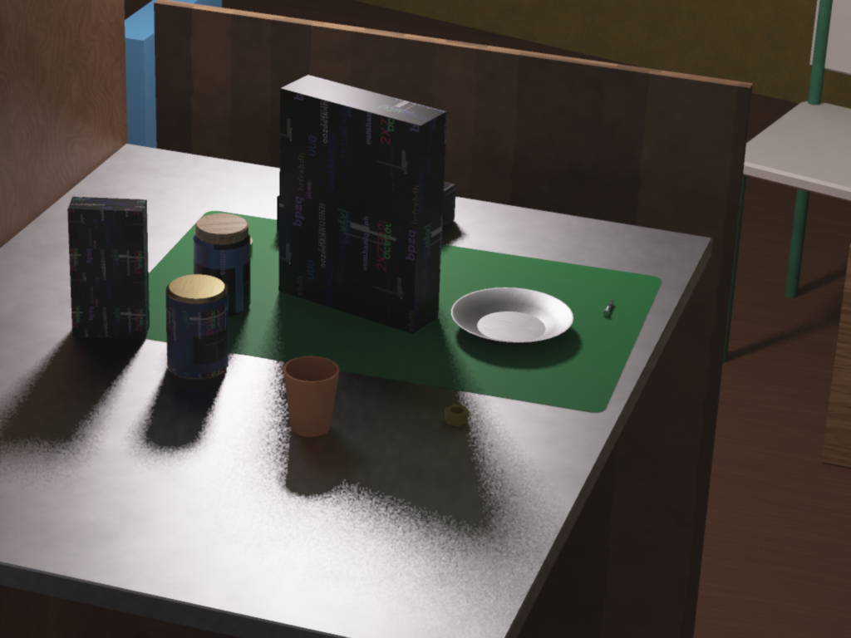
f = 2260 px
Input: What's the z-distance of the plate located at (512, 316) from the camera in m?
Output: Depth: 2.90 metres.
Input: Can you see whether the spot at pixel (436, 261) or the spot at pixel (700, 586) is farther from the camera?
Output: Farther: the spot at pixel (700, 586)
Input: please estimate depth for the spot at pixel (312, 418)
[m]
Output: Looks like 2.59 metres.
Input: please estimate depth for the can located at (197, 327)
[m]
Output: Estimated at 2.68 metres.
